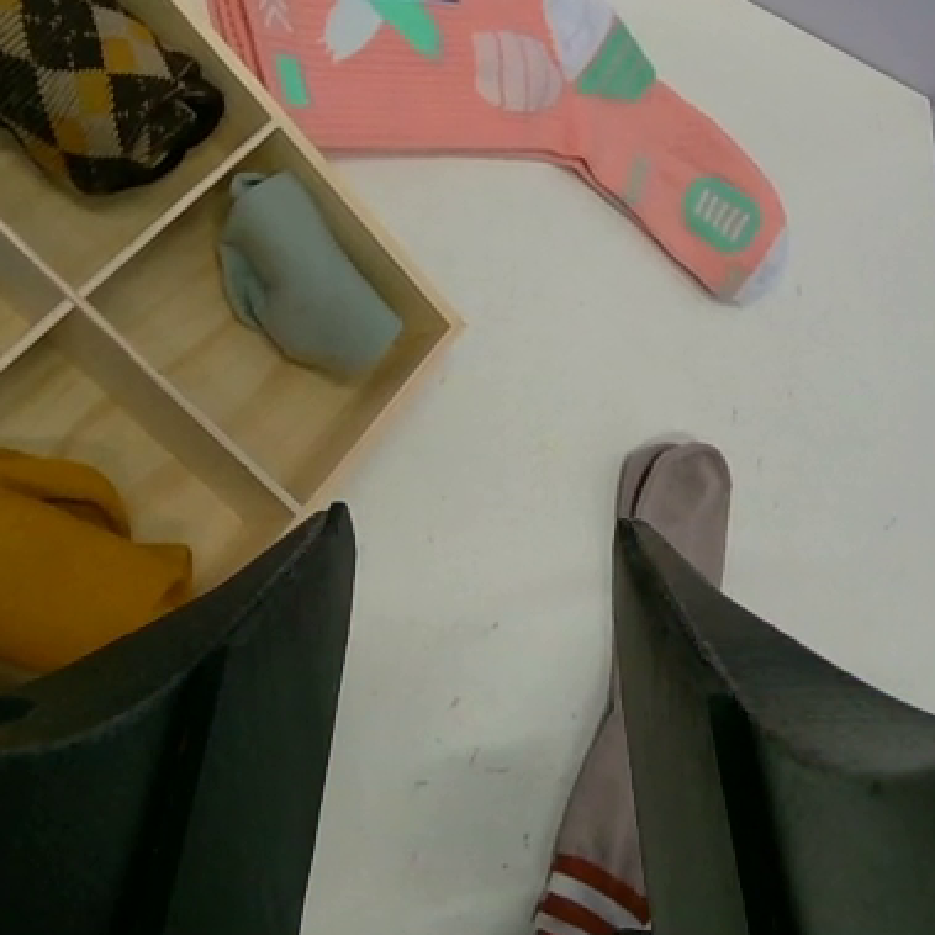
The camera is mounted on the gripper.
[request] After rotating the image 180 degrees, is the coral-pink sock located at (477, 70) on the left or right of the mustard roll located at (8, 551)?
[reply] Left
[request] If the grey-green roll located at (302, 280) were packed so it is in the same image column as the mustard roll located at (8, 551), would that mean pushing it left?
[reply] Yes
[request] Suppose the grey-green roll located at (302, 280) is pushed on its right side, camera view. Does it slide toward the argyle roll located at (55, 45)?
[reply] Yes
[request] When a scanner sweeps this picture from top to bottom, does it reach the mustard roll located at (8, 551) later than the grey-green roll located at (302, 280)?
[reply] Yes
